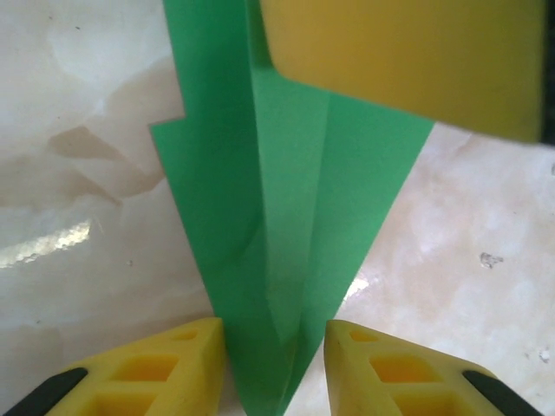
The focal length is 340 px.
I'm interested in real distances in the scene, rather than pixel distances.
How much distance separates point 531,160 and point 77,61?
161 millimetres

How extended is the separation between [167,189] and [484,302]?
12.4cm

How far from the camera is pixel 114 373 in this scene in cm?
6.4

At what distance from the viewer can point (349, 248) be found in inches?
4.13

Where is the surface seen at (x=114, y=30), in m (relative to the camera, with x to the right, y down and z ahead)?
(-0.038, -0.044, 0.082)

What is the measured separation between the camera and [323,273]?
0.334 ft

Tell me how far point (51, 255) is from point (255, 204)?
5.1 centimetres

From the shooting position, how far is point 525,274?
0.453ft

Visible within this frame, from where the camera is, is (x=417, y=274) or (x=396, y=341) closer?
(x=396, y=341)

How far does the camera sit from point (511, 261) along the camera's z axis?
0.135m

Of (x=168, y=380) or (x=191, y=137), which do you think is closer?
(x=168, y=380)

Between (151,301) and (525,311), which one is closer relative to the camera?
(151,301)

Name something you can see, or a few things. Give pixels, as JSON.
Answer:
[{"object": "bright green pointed dart", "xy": [286, 217]}]

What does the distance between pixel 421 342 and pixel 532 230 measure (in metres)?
0.068

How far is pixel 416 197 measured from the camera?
117 mm

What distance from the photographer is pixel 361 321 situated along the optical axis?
0.112 m

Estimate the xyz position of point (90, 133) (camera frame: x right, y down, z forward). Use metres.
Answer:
(-0.044, -0.019, 0.081)

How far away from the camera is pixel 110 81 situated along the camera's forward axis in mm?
82
